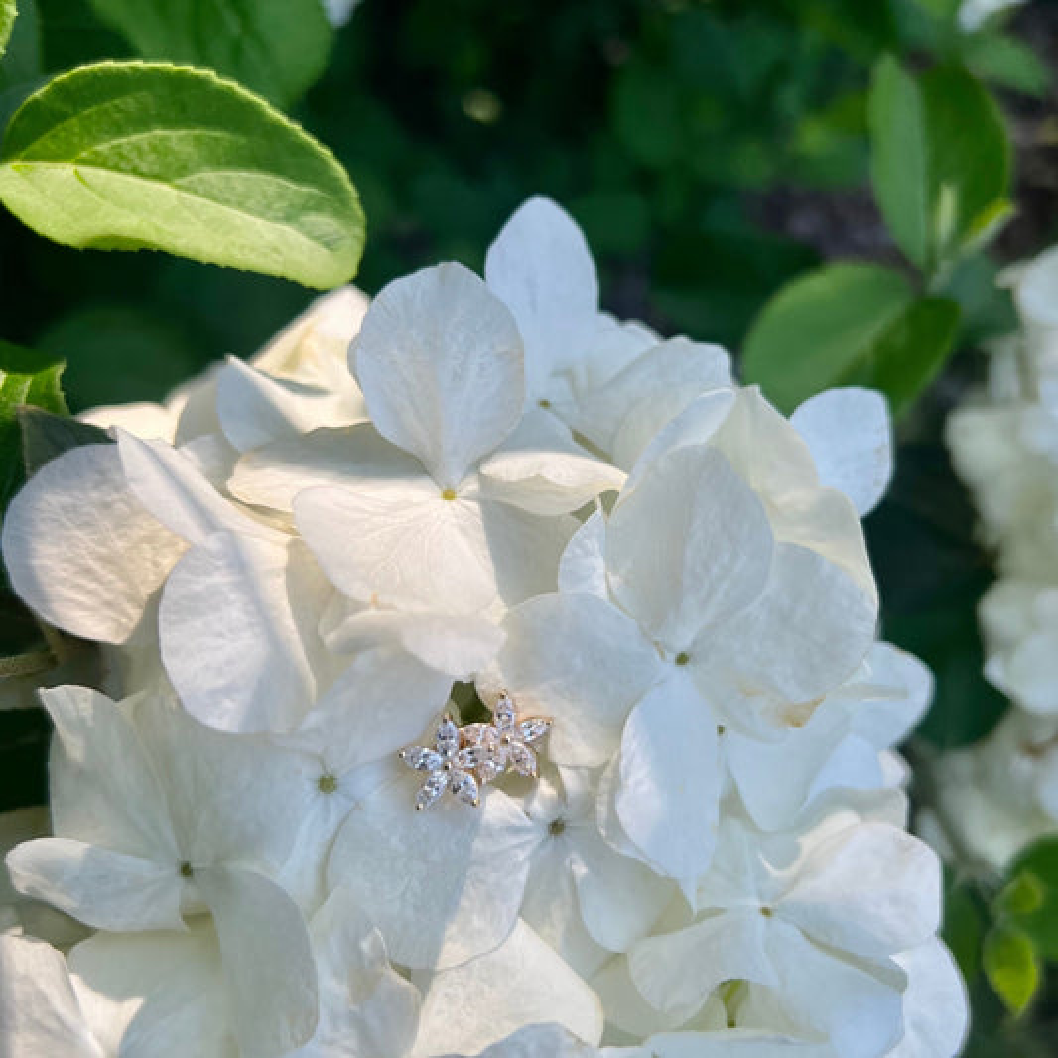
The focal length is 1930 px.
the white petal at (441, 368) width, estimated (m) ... 0.019
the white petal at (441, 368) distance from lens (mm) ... 220
